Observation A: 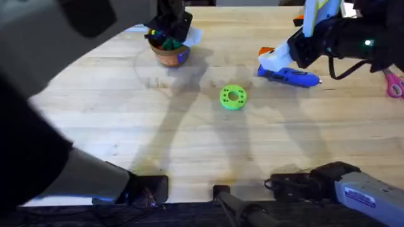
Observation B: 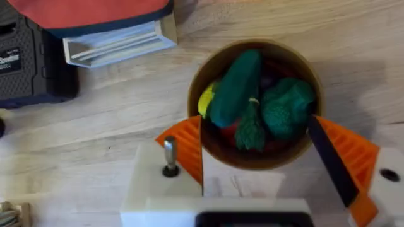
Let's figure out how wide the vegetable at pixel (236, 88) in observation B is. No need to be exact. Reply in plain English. 36 mm wide.
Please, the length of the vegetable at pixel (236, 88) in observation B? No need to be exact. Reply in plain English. close to 89 mm
